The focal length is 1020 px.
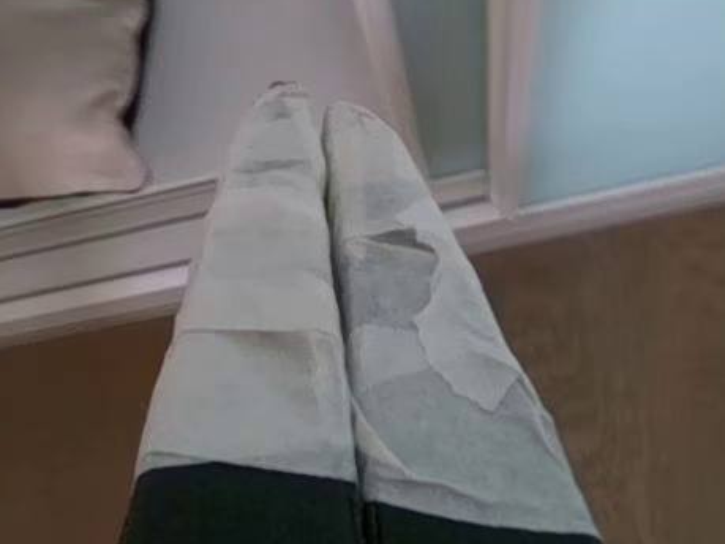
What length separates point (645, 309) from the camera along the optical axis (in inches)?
39.05

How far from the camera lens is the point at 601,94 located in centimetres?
67.6

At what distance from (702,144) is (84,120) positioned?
0.500 metres

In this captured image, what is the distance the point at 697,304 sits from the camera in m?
0.989

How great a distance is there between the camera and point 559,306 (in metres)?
0.999

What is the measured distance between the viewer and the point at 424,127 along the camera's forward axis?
2.540 ft

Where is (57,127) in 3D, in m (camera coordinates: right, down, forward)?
(-0.257, -0.122, 0.827)

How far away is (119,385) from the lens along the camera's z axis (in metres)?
1.026

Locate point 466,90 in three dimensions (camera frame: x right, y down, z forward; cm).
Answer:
(7.0, -12.7, 71.7)

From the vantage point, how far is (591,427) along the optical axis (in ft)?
3.207

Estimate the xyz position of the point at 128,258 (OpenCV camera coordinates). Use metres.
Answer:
(-0.229, -0.014, 0.975)

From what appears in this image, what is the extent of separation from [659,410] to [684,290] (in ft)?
0.370

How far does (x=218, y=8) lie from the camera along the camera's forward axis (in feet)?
3.227

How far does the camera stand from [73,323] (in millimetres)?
1011

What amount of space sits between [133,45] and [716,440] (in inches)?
24.73
